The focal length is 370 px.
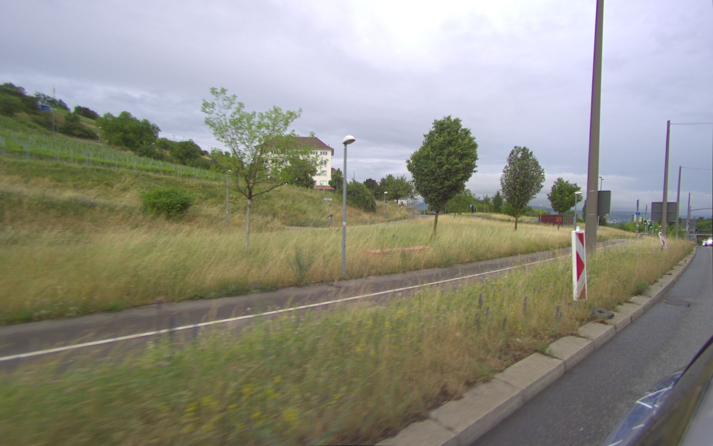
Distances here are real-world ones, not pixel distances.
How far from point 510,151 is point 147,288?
30.0 m

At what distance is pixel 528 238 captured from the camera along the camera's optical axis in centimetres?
2274

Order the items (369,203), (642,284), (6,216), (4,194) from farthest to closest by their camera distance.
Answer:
(369,203) → (4,194) → (6,216) → (642,284)

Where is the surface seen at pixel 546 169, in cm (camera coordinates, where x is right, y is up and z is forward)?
(1625, 396, 3071)

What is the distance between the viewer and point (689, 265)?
13.4m

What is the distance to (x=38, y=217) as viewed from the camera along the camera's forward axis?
17.8 metres

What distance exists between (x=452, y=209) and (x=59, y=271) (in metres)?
54.3

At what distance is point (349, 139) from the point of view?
10985 mm

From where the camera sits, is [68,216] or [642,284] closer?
[642,284]

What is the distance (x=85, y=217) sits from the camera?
63.6ft

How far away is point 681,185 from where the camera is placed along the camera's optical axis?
58.0 m

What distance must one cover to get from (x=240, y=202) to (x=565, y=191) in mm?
34368

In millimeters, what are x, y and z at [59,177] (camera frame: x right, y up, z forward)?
(-21339, 2901, 26925)

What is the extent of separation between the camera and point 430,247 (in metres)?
15.2

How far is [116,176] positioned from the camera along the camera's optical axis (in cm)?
3038

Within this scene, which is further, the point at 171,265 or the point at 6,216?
the point at 6,216

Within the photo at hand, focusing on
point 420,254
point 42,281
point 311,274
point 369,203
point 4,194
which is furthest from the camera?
point 369,203

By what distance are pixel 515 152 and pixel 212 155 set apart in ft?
86.3

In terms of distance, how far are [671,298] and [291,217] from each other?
31261 millimetres

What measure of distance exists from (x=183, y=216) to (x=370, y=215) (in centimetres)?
2856

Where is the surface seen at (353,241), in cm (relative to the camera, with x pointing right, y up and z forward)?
(8, -91, 1559)

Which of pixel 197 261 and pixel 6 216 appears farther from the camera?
pixel 6 216

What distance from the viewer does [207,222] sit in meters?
24.7
